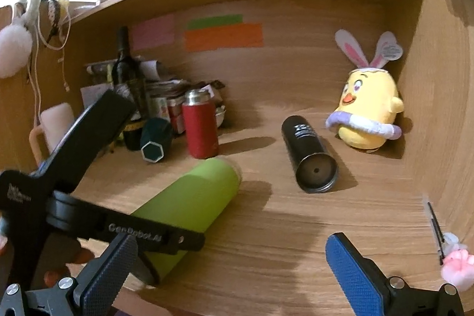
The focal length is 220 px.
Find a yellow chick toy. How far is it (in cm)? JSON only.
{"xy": [364, 115], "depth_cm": 34.9}
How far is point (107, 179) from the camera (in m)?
0.380
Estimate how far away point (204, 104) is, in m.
0.375
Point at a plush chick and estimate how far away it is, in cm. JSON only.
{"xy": [370, 93], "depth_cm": 34.0}
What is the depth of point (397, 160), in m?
0.368
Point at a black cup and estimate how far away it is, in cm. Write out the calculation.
Pixel: (157, 130)
Edges: (140, 137), (171, 143)
Apparent span = √((171 - 140)² + (143 - 137)²) = 32 px
Real span ≈ 6.3 cm
Depth = focal length · real span / apparent span = 220 · 6.3 / 32 = 43.3 cm
